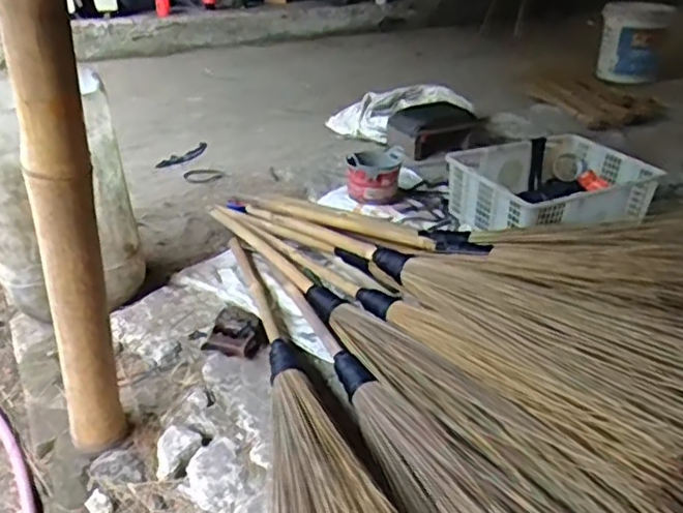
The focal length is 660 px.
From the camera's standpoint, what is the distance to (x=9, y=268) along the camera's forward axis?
47.90 inches

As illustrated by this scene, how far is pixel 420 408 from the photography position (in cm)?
97.2

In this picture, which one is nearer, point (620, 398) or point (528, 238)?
point (620, 398)

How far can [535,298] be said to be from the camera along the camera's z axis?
1046 millimetres

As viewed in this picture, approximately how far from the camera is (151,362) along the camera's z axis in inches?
46.96

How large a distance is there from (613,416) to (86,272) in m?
0.725

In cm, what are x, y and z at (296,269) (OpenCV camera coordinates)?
(-9.1, 2.6, 132.5)

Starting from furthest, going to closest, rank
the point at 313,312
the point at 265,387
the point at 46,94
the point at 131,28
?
the point at 131,28
the point at 313,312
the point at 265,387
the point at 46,94

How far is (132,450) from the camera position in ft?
3.392

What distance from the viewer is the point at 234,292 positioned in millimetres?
1320

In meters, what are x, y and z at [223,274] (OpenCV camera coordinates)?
(-0.251, 0.038, 1.394)

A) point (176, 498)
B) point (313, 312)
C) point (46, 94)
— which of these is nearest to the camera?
point (46, 94)

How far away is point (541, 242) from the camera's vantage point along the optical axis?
127.6 cm

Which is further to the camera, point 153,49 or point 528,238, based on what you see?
point 153,49

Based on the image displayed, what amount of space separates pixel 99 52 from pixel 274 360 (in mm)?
2040

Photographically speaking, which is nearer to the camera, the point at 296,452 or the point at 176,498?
the point at 296,452

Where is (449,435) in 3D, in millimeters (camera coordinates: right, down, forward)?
(151, 251, 919)

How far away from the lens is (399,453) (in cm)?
91.7

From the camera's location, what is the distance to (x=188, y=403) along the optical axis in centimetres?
110.5

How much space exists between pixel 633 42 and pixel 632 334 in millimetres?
1527

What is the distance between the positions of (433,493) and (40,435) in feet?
2.204

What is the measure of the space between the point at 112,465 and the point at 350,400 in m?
0.379

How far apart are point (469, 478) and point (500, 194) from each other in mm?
750
